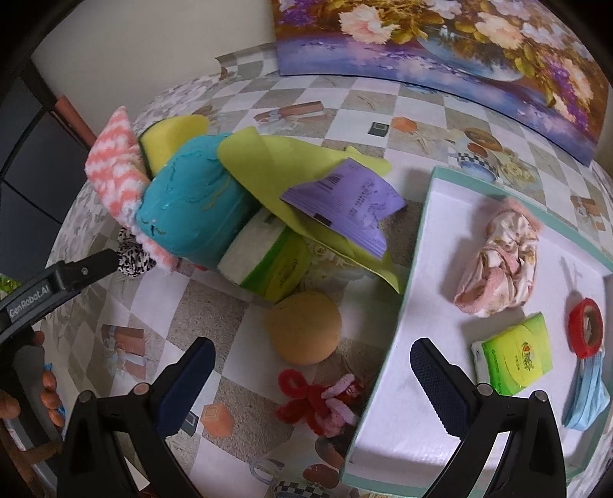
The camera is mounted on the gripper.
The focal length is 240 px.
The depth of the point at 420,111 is 0.221m.
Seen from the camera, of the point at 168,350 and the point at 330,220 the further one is the point at 168,350.
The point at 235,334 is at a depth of 0.169m.
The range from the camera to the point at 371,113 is 0.229m.
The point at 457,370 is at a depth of 0.072m.
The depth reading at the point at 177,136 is 0.135m.
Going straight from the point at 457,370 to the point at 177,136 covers 0.219m.
